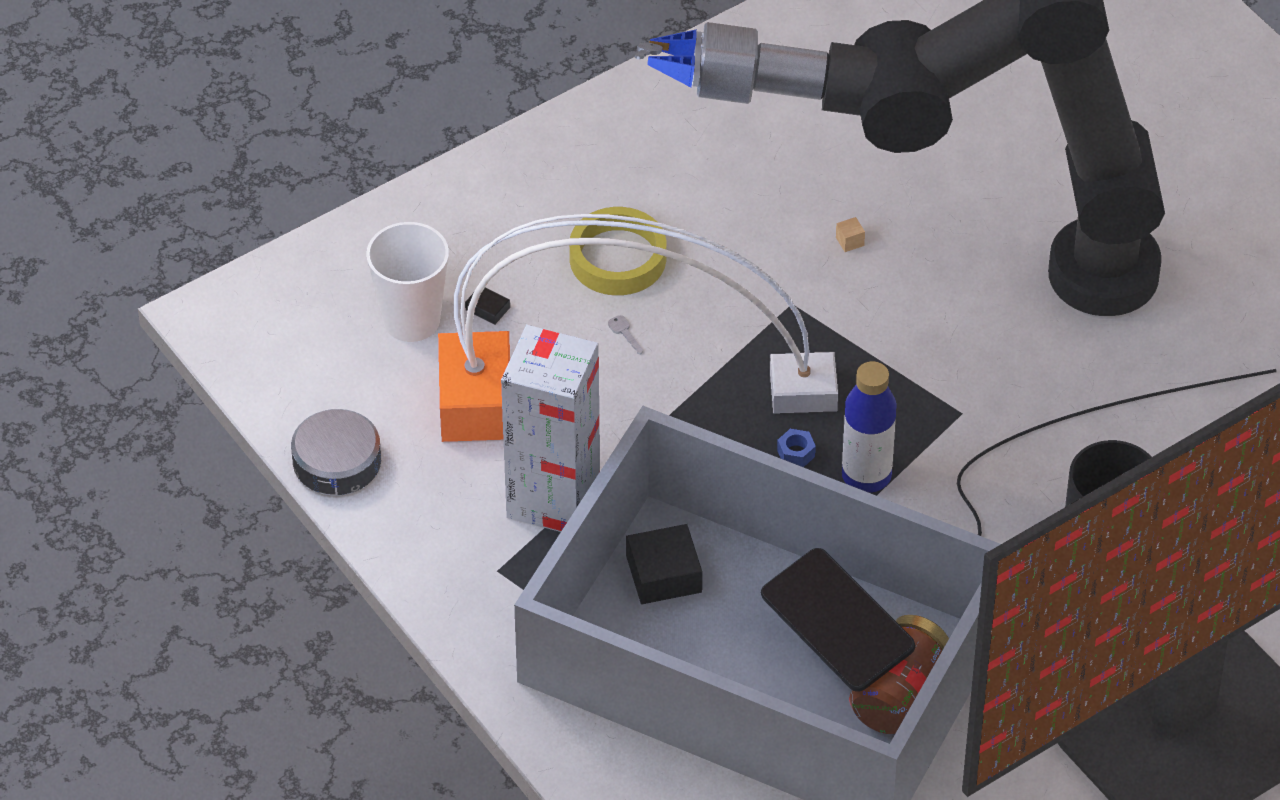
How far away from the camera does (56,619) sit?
516.5 cm

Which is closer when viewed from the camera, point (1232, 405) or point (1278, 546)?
point (1278, 546)

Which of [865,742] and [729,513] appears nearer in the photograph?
[865,742]

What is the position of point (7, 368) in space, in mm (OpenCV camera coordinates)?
(-756, -38, 5401)

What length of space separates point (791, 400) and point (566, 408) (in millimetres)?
310

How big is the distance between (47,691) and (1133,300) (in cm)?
139.4

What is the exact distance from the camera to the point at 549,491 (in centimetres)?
424.8

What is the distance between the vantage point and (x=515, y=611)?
409.5cm

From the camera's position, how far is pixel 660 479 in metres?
4.286

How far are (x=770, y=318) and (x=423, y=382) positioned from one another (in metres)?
0.359

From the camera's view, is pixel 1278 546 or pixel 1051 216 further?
pixel 1051 216

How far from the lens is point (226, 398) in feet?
14.424

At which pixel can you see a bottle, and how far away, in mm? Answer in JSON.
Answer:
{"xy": [869, 430], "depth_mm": 4248}

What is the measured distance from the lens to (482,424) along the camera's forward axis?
4341mm

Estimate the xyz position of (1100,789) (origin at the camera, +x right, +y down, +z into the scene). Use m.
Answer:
(0.418, 0.353, 4.100)

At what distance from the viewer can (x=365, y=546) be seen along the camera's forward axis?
4.282m

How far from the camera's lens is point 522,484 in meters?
4.253

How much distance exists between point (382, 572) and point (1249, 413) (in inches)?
35.85
